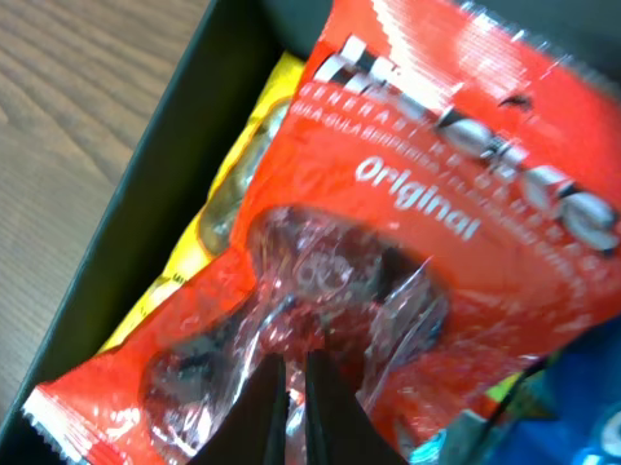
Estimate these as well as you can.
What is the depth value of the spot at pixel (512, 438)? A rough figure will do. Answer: 14 centimetres
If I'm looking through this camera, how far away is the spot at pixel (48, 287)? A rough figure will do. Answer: 21 centimetres
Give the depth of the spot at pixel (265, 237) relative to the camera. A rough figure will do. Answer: 11 centimetres
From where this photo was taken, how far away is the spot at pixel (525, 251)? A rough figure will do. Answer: 10 centimetres
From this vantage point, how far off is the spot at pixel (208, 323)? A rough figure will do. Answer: 11 centimetres
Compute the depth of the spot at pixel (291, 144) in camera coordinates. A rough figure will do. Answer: 11 centimetres
